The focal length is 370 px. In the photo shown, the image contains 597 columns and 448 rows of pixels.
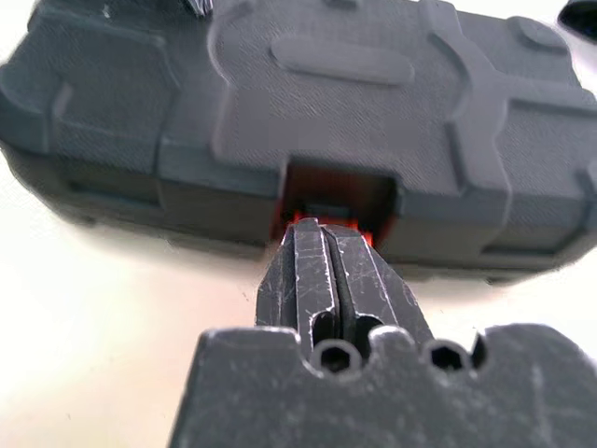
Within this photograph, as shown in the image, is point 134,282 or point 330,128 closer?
point 330,128

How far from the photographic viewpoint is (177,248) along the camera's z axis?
0.157 meters

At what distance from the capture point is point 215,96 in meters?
0.120

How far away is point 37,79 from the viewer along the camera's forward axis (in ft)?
0.376

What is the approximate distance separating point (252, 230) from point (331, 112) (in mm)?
47

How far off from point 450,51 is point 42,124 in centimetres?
14.3

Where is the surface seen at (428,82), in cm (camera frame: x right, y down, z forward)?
(4.8, -5.0, 13.4)

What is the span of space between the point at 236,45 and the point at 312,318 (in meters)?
0.108

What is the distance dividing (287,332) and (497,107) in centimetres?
12.2

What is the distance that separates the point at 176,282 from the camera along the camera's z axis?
152mm

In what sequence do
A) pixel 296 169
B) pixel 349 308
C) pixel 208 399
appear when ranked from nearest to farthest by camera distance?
pixel 208 399 < pixel 349 308 < pixel 296 169

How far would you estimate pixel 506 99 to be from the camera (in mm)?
133

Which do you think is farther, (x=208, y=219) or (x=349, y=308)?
(x=208, y=219)

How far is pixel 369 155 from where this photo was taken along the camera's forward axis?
116mm

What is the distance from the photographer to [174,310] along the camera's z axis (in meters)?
0.147

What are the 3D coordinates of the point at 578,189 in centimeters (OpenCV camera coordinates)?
(9.7, -1.1, 12.7)

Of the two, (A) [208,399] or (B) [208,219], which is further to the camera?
(B) [208,219]

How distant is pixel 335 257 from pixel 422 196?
0.149 ft

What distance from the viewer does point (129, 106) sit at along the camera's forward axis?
0.115 meters

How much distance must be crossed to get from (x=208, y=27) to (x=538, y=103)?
123 mm

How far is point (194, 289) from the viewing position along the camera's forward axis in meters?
0.152

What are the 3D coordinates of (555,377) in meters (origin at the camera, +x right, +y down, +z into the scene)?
(0.030, 0.018, 0.043)

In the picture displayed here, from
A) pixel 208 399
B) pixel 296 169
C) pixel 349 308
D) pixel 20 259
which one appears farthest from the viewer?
pixel 20 259
